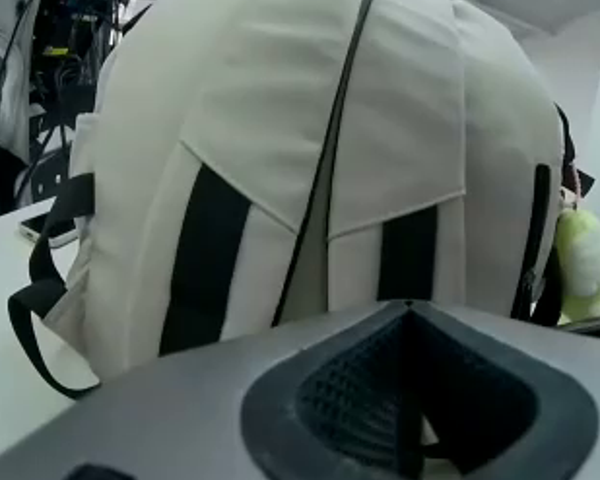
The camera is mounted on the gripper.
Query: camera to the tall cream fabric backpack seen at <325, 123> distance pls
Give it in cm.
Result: 13.0 cm or so.
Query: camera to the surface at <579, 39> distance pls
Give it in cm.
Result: 171.2 cm or so.
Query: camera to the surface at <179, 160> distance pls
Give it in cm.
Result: 13.2 cm or so.
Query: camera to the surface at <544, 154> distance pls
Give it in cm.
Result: 13.6 cm or so.
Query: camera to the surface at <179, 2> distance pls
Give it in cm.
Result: 15.5 cm or so.
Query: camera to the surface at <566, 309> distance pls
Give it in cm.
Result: 16.9 cm or so.
